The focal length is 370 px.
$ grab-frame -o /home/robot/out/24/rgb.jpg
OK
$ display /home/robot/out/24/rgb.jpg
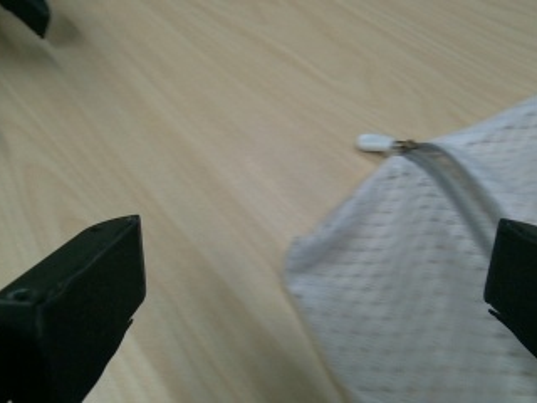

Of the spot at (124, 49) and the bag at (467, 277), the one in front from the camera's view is the bag at (467, 277).
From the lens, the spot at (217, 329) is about 14.1 centimetres away.
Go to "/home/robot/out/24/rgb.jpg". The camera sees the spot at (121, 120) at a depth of 20.3 centimetres.
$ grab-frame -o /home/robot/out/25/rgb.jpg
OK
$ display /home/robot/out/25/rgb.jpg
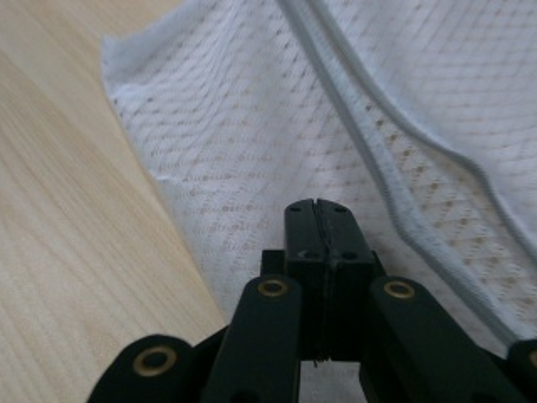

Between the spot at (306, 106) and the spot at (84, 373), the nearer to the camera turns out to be the spot at (84, 373).
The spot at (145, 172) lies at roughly 13.5 centimetres from the camera.
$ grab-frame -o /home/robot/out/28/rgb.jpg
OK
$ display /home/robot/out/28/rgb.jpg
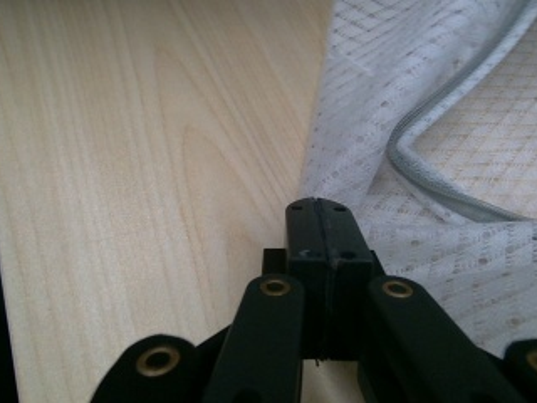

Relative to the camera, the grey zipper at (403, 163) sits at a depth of 11.0 centimetres.
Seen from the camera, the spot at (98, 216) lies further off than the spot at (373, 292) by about 5.3 centimetres.
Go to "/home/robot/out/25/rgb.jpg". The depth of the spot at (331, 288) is 7.4 centimetres.
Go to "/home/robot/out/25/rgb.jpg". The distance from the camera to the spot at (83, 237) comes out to 12.7 centimetres.
